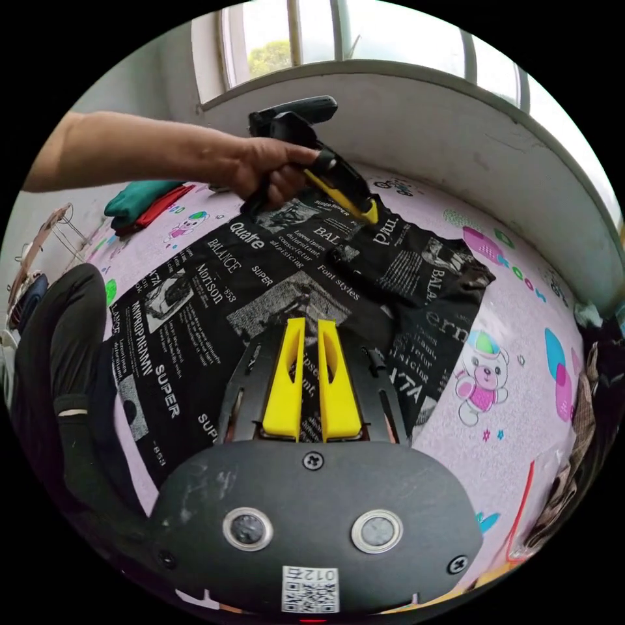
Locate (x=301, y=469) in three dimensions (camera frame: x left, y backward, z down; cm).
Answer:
(0.3, -4.1, 4.2)

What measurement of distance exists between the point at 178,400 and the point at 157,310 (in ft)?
0.585

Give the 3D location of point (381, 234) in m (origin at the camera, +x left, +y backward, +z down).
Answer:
(-0.134, -0.316, -0.161)

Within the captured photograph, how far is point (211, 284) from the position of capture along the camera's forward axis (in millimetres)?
274

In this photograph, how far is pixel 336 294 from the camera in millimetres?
254

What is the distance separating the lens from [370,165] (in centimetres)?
58.6

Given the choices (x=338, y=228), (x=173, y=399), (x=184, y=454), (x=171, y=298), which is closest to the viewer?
(x=184, y=454)

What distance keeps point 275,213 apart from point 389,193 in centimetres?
34.8

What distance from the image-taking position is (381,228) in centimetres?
32.7

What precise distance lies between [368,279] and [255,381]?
0.236 m

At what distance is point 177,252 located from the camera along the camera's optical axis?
0.346 metres

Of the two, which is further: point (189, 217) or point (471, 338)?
point (189, 217)

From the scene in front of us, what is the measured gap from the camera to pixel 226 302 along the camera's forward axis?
0.835 ft

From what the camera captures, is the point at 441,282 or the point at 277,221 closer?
the point at 441,282

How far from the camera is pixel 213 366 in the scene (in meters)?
0.208

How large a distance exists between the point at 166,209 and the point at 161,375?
2.348ft

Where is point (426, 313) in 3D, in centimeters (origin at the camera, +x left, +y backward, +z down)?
(-16.1, -23.0, -0.7)

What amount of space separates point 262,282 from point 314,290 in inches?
3.24

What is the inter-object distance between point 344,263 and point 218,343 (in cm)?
22.1

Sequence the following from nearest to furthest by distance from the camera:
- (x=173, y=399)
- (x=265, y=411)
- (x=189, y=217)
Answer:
1. (x=265, y=411)
2. (x=173, y=399)
3. (x=189, y=217)

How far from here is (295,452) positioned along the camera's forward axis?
4.5cm

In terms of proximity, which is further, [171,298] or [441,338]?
[171,298]

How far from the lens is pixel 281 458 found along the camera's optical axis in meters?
0.044
